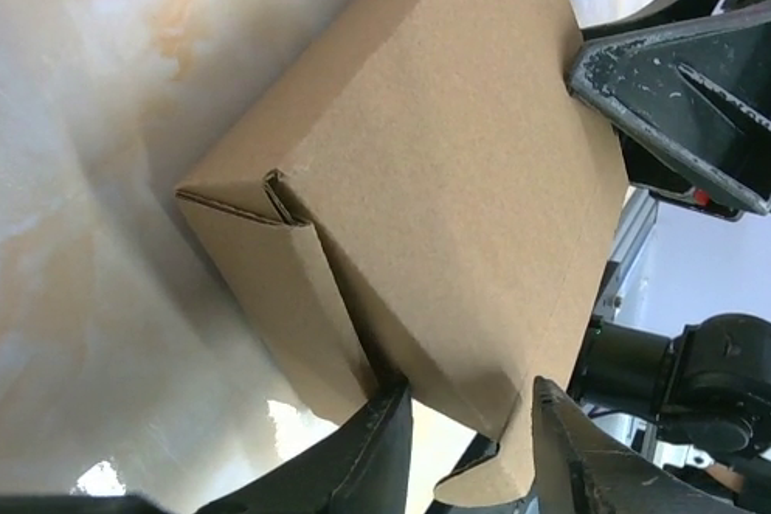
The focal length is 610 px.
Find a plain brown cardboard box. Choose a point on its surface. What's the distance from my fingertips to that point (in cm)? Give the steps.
Where the fingertips would meet: at (469, 394), depth: about 14.9 cm
Plain brown cardboard box: at (418, 191), depth: about 12.2 cm
Forward = object depth - fingertip depth = 12.2 - 14.9 = -2.7 cm
Right of the fingertips: about -1.1 cm
Down from the fingertips: about -4.4 cm
Distance = sqrt(forward^2 + right^2 + down^2) = sqrt((-2.7)^2 + (-1.1)^2 + (-4.4)^2) = 5.3 cm
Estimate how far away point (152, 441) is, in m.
0.122
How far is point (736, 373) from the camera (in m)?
0.377
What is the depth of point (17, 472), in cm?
9.8
